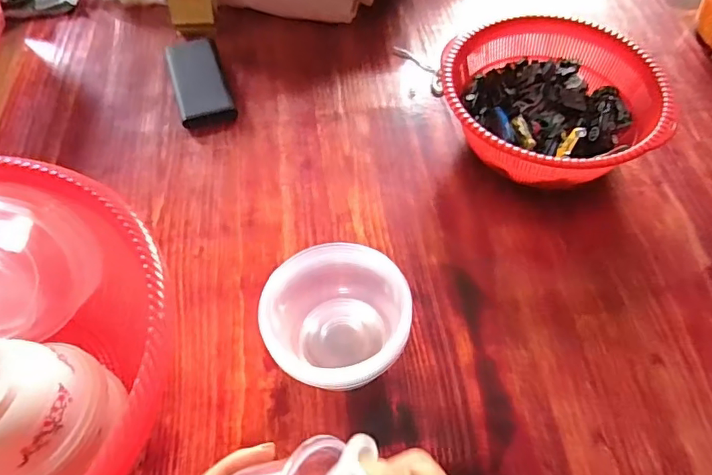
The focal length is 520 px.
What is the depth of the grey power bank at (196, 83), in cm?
63.3
